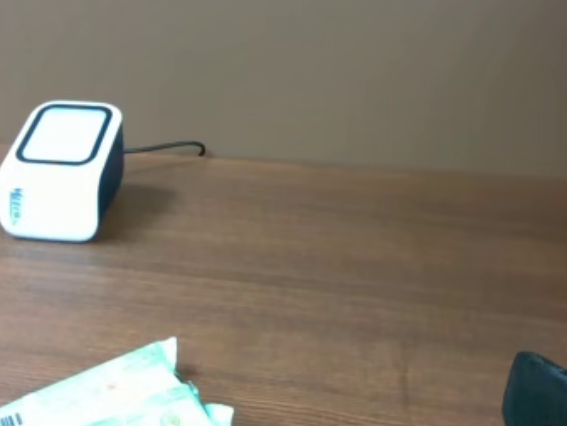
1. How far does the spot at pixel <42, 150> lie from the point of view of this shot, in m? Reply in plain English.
The spot at pixel <42, 150> appears at a camera distance of 0.453 m.
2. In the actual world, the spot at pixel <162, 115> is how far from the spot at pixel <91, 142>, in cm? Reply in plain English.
The spot at pixel <162, 115> and the spot at pixel <91, 142> are 16.3 cm apart.
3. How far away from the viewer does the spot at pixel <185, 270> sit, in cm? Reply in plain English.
Along the camera's viewing axis, the spot at pixel <185, 270> is 43.3 cm out.
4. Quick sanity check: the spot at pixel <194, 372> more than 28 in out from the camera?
no
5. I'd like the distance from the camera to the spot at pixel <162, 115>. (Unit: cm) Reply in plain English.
The spot at pixel <162, 115> sits 61.5 cm from the camera.
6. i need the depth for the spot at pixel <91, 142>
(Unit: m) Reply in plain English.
Looking through the camera, the spot at pixel <91, 142> is about 0.463 m away.
